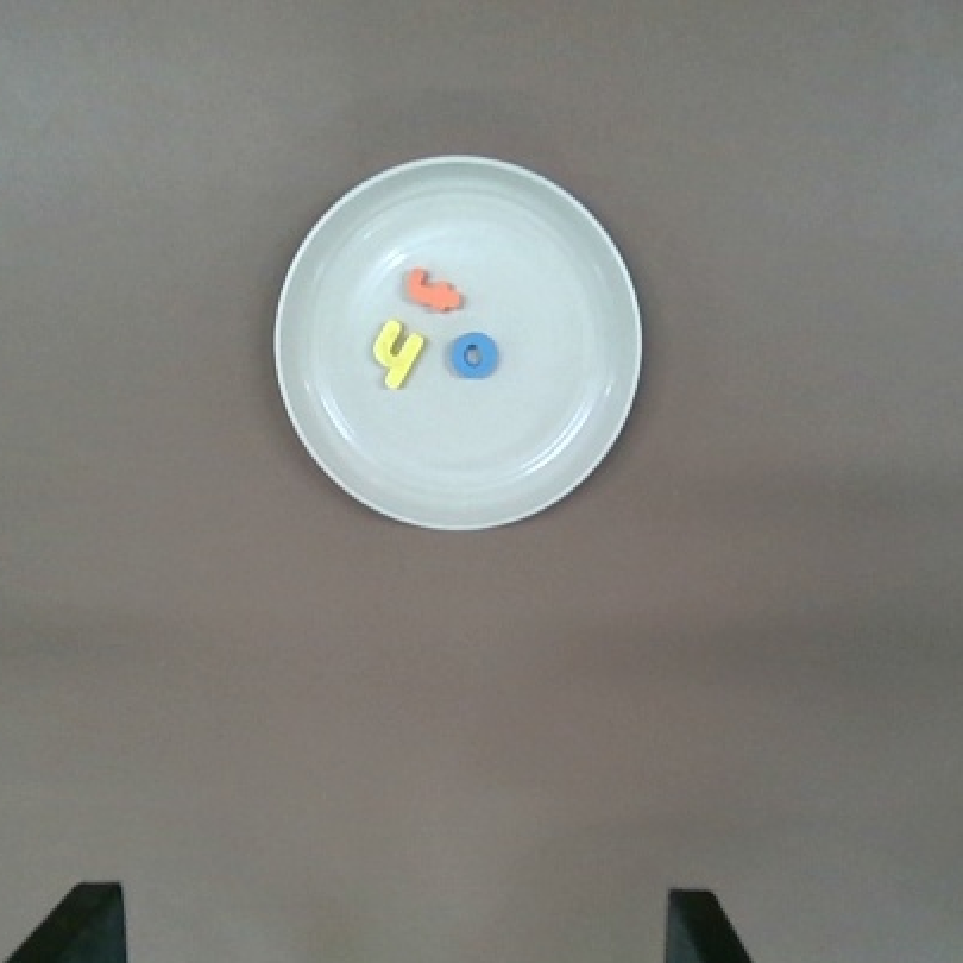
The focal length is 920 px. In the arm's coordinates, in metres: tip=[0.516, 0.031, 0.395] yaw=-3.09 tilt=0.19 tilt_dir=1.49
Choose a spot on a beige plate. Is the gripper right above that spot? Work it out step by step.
Beige plate: pixel (341, 429)
Where the gripper would land: (454, 474)
Error right in the picture ≈ -0.065 m
Error up in the picture ≈ 0.027 m
Picture right, in the arm's axes = (cos(yaw), sin(yaw)) = (cos(-3.09), sin(-3.09)) = (-0.999, -0.052)
Picture up, in the arm's axes = (-sin(yaw), cos(yaw)) = (0.052, -0.999)
Move = error right × picture right + error up × picture up = -0.065 × (-0.999, -0.052) + 0.027 × (0.052, -0.999) = (0.066, -0.024) m
Target = tip + move = (0.516, 0.031) + (0.066, -0.024) = (0.582, 0.007) m
Distance to move = √(0.066² + (-0.024)²) = 0.070 m
Lined up (within 0.02 m)? 0.070 ≥ 0.02, so no
